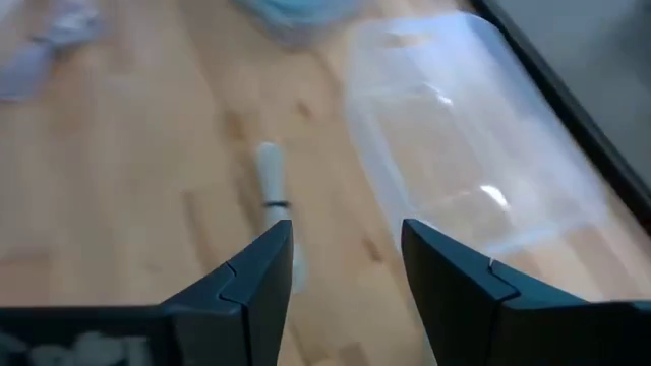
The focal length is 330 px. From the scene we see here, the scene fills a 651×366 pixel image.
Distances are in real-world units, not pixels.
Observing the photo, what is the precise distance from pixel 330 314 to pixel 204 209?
0.12m

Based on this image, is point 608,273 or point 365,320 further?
point 608,273

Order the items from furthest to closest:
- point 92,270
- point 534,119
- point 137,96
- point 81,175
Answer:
point 534,119, point 137,96, point 81,175, point 92,270

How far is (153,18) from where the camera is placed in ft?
1.07

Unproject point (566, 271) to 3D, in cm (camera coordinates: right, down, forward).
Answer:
(22.1, 8.3, 29.8)

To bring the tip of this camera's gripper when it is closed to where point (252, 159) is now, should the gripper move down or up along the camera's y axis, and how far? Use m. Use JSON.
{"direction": "up", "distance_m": 0.037}

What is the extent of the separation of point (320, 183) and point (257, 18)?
19.9 centimetres

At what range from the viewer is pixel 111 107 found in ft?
0.92

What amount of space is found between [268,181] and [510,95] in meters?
0.30

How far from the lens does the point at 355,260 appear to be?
265 mm

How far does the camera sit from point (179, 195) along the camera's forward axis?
0.854 ft

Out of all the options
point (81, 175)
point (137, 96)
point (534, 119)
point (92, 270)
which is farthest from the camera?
point (534, 119)

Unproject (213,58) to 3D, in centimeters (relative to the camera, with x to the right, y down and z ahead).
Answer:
(-10.8, -11.9, 32.0)

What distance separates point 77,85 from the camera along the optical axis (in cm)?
28.2

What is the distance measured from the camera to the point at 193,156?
27.6cm

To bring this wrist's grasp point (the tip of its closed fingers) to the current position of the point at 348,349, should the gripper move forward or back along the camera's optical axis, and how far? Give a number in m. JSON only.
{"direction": "forward", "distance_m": 0.129}

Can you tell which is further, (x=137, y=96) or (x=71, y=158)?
(x=137, y=96)

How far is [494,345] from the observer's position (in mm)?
64

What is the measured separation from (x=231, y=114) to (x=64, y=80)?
0.469ft

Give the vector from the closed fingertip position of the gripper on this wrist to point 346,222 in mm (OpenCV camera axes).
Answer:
(8, 16, 168)

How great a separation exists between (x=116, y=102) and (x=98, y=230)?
11.4 cm

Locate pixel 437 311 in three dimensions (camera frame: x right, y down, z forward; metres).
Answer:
(0.030, 0.035, 0.087)

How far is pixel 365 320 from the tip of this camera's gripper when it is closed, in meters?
0.17

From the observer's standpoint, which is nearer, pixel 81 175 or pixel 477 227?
pixel 81 175

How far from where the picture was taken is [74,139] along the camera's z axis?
0.861ft

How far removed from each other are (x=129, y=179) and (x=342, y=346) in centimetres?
20.6

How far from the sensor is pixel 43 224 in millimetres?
233
